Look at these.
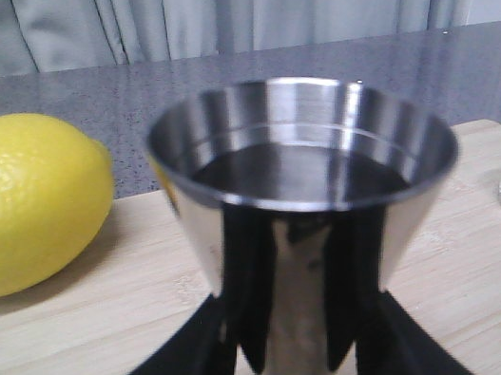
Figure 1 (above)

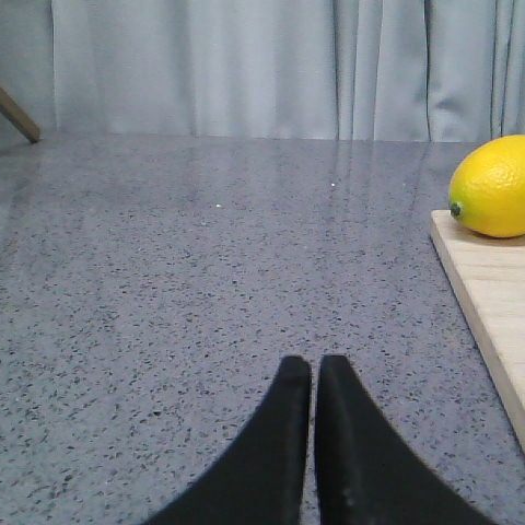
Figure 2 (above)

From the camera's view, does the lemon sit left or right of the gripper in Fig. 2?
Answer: right
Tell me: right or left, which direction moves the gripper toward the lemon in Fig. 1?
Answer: left
